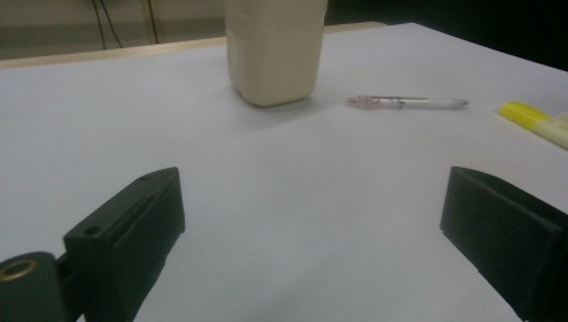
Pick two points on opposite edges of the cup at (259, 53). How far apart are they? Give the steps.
Real size ~ 9.2 cm
Endpoints: (228, 53), (319, 53)
Apparent size = 319 - 228 = 91 px
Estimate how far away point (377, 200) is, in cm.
21.4
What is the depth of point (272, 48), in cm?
26.3
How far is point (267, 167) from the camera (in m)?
0.23
